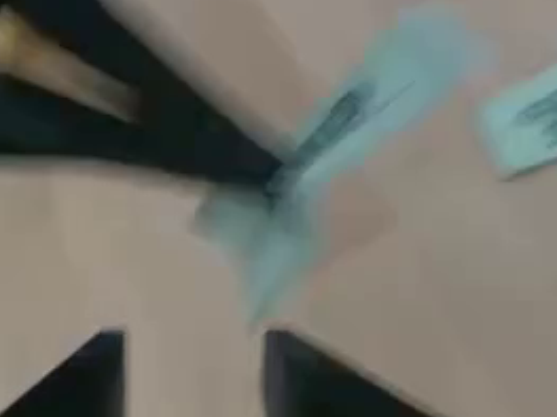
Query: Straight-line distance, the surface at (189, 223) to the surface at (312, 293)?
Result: 7.2 cm.
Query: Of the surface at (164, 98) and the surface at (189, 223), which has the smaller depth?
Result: The surface at (164, 98).
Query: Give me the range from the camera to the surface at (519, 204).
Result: 26.4 cm.
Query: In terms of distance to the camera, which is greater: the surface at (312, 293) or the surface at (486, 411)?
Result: The surface at (312, 293).
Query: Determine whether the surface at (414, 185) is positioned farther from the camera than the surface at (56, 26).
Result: Yes.
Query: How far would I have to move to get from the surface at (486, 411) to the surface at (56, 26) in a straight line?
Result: 18.6 cm.
